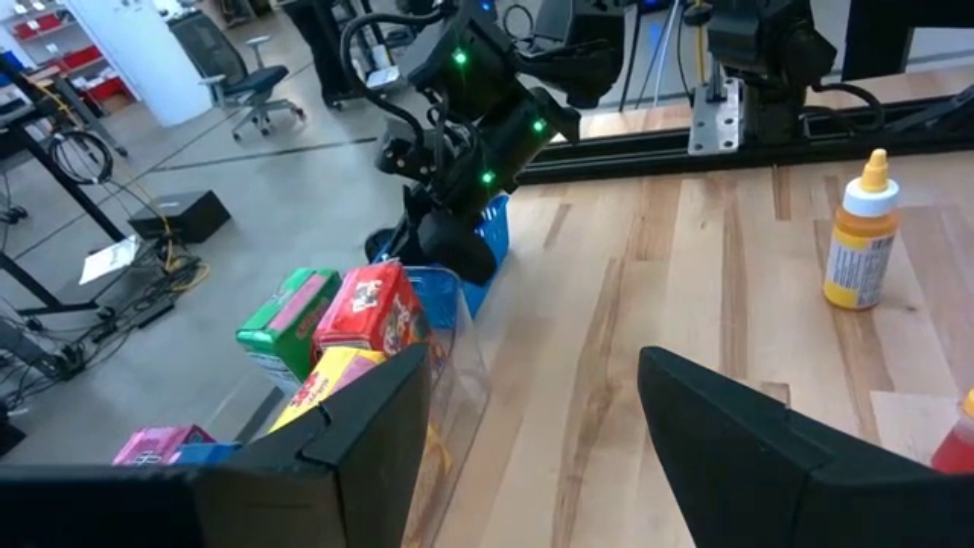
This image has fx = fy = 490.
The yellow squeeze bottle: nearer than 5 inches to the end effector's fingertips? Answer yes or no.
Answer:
No
